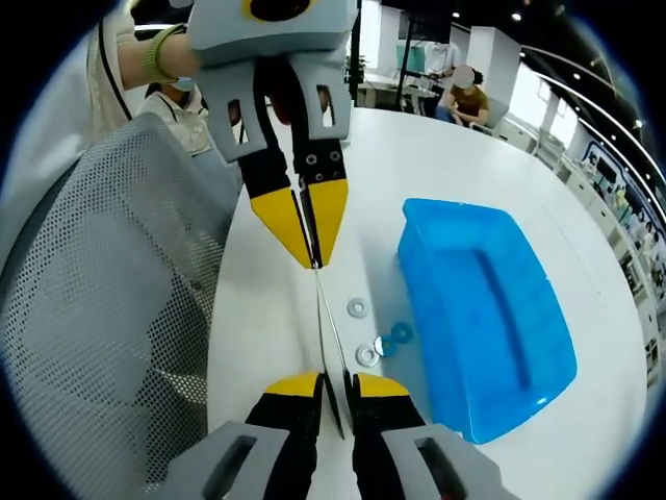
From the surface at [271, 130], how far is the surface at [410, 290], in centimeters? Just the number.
14.5
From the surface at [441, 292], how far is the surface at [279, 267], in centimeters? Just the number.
12.5
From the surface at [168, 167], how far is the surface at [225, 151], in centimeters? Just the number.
12.4
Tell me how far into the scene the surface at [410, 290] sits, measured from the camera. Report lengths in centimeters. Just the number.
16.4
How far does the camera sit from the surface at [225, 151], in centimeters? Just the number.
8.7
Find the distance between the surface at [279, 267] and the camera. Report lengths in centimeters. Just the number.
17.8
